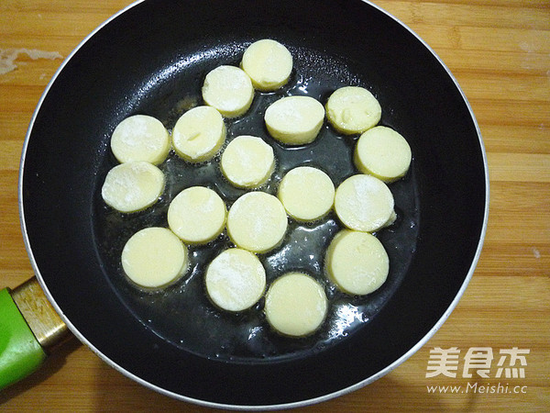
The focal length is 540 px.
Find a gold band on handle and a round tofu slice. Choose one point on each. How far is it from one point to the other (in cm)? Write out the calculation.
Gold band on handle: pixel (39, 314), depth ~ 27.6 cm
Round tofu slice: pixel (154, 257), depth ~ 30.8 cm
Gap in the image plane ~ 5.7 cm
Depth gap = 30.8 - 27.6 = 3.2 cm
Distance = sqrt(gap in the image plane**2 + depth gap**2) = sqrt(5.7**2 + 3.2**2) = 6.5 cm
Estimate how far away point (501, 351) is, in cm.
30.1
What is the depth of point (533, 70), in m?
0.365
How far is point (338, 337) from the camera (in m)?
0.304
